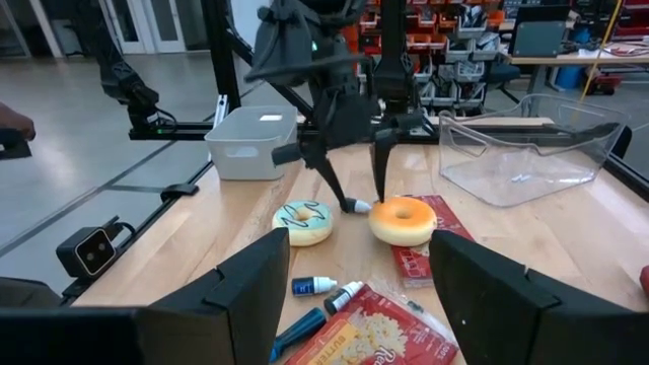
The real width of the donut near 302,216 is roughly 0.079 m.
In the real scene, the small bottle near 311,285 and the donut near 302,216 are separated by 0.110 m, point to point.
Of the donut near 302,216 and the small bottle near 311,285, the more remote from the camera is the donut.
